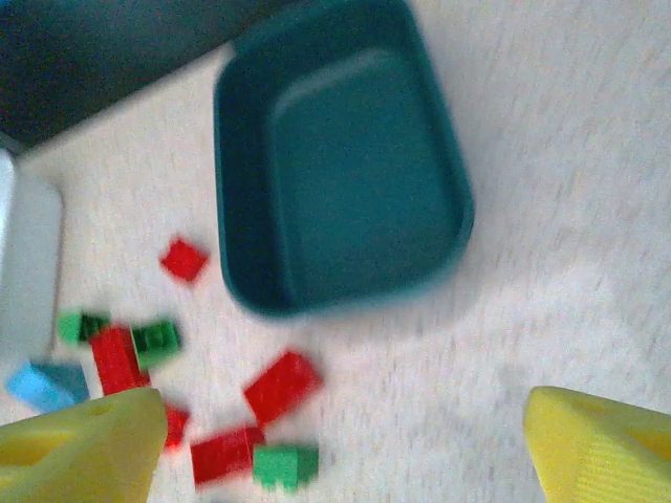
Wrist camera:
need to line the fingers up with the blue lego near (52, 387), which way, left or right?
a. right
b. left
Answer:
b.
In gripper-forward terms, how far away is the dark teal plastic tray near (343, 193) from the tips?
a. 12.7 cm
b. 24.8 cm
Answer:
b.
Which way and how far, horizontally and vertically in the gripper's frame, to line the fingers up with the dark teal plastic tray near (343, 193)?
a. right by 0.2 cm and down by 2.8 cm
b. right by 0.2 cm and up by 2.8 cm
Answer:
a.
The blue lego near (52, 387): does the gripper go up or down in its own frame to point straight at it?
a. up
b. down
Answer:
b.
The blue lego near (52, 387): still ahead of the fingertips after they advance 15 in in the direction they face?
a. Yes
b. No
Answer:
b.
